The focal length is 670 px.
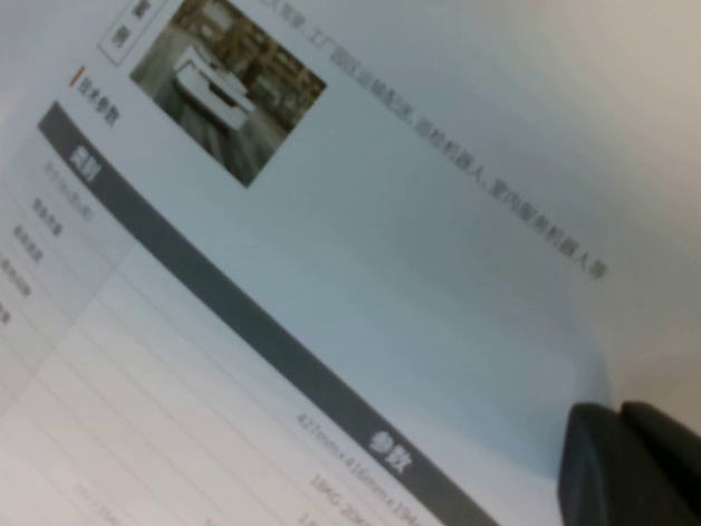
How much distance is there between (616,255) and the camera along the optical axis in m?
0.123

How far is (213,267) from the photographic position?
0.139 meters

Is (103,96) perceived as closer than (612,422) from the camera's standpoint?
No

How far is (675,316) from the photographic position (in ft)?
0.395

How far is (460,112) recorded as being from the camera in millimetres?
129

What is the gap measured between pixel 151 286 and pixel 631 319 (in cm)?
9.5

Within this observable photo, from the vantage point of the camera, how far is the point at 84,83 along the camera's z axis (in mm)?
151

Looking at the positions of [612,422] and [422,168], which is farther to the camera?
[422,168]

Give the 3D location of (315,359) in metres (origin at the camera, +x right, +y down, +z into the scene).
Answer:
(-0.007, 0.019, 0.133)

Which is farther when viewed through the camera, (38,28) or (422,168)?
(38,28)

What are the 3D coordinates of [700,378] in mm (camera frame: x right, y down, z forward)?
(61, 20, 119)

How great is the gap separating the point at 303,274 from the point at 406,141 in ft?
0.109

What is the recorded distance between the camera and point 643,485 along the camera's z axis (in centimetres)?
8.5

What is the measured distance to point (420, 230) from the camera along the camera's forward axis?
13.0 centimetres

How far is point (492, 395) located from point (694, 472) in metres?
0.045

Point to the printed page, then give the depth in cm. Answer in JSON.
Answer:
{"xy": [383, 219], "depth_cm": 13.2}

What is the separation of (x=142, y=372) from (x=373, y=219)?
59 millimetres

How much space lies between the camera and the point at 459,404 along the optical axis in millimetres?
127
